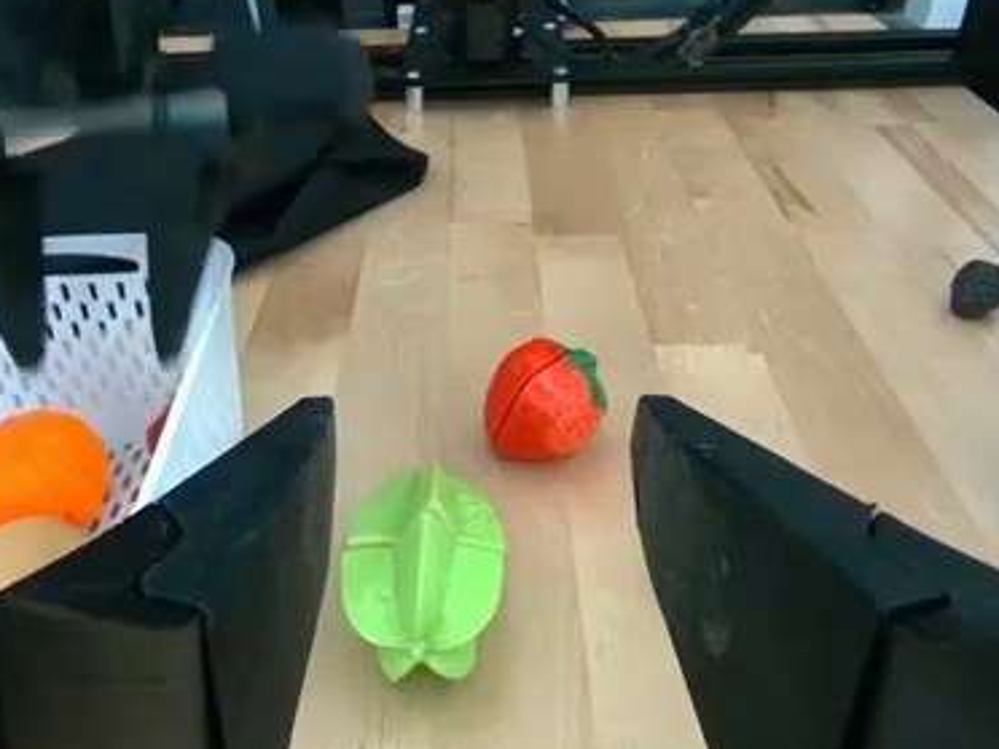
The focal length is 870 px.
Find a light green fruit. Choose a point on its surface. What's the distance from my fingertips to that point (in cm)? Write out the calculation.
Where the fingertips would meet: at (491, 437), depth ≈ 11.0 cm
Light green fruit: at (425, 567), depth ≈ 25.2 cm
Forward = object depth - fingertip depth = 25.2 - 11.0 = 14.2 cm
Right of the fingertips ≈ -0.6 cm
Down from the fingertips ≈ 6.3 cm
Total distance = sqrt(forward^2 + right^2 + down^2) = sqrt(14.2^2 + (-0.6)^2 + 6.3^2) = 15.5 cm
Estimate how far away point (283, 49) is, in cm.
24.8
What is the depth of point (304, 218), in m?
0.487
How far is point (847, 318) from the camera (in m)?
0.407
